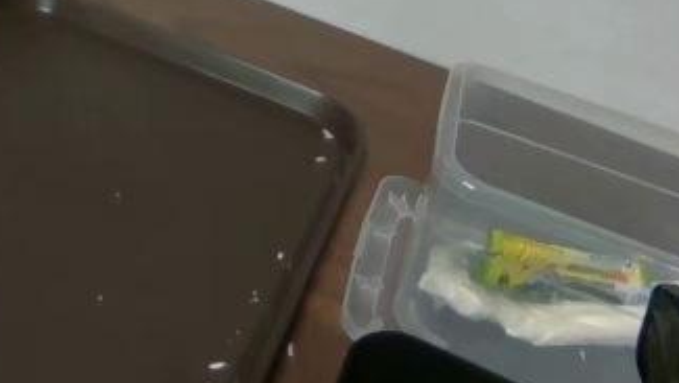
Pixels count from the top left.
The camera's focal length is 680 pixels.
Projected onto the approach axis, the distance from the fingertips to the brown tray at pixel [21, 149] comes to 25.1cm.
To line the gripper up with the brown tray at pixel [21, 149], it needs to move 15.2cm to the left.
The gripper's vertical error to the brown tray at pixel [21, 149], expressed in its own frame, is 11.0cm down.
